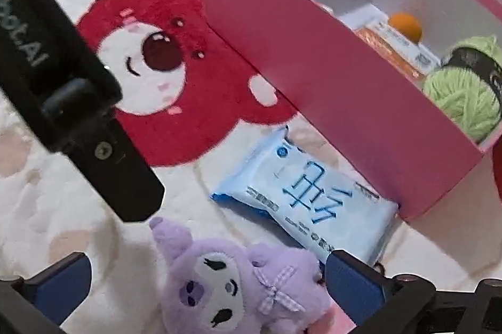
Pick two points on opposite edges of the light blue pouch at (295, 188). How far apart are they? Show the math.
Real span ≈ 12.0 cm
Opposite edges: (244, 159), (385, 240)
Apparent span = √((385 - 244)² + (240 - 159)²) = 163 px
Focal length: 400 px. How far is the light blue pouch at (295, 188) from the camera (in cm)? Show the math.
Depth = focal length · real span / apparent span = 400 · 12.0 / 163 = 29.4 cm
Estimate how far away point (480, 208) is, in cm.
28.9
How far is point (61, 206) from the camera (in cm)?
27.1
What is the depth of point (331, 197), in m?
0.273
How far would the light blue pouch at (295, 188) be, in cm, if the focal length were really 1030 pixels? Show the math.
Depth = focal length · real span / apparent span = 1030 · 12.0 / 163 = 75.8 cm
